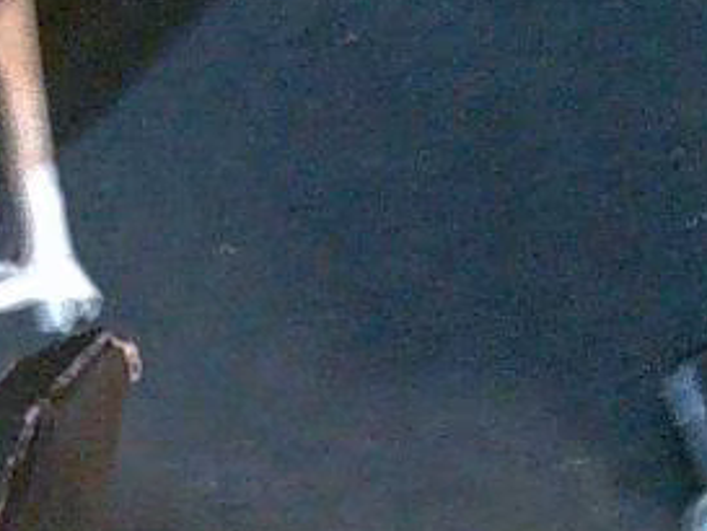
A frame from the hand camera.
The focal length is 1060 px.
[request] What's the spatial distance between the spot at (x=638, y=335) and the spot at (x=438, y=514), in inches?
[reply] ~6.8 in
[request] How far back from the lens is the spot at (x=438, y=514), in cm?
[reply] ~68.5 cm
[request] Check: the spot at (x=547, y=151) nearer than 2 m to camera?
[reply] yes
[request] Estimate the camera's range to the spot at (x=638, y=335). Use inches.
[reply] ~25.2 in
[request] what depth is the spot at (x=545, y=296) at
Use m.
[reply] ~0.647 m
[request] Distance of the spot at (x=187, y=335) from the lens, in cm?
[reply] ~69.9 cm
